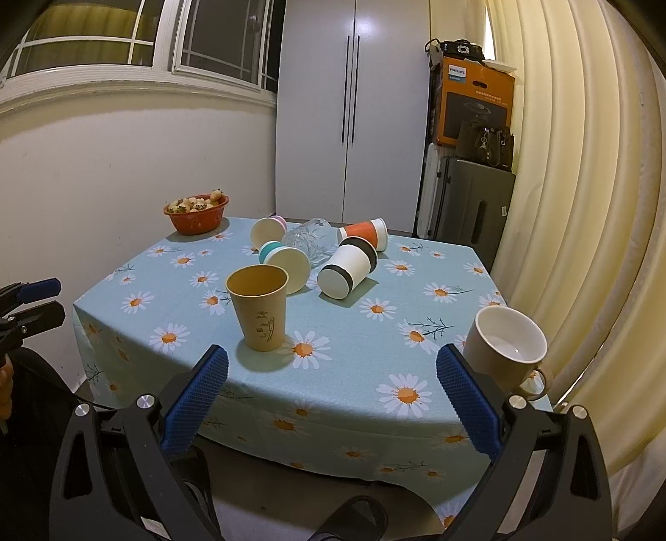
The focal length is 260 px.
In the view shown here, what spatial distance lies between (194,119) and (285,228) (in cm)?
82.7

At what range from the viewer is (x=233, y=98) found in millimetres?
1085

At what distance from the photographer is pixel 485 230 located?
1.146 metres

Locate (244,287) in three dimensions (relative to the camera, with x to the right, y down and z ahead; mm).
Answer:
(-104, 19, 293)

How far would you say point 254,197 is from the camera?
160.9 centimetres

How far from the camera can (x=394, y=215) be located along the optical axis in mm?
1748

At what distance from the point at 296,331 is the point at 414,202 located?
1567mm

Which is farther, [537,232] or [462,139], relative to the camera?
[462,139]

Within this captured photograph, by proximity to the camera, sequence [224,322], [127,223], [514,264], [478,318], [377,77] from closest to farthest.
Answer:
[478,318] → [224,322] → [127,223] → [514,264] → [377,77]

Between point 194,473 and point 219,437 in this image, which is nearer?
point 219,437

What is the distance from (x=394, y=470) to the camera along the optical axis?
0.932ft

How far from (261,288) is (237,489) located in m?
0.512

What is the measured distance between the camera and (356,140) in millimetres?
1550

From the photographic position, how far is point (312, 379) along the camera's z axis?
0.866 ft

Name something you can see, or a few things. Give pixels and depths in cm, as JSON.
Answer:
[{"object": "upright paper cup", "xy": [257, 306], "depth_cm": 25.5}]

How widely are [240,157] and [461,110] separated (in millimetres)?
1266

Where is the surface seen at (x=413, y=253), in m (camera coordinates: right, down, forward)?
(0.181, -0.039, 0.566)

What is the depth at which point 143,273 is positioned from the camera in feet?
1.409
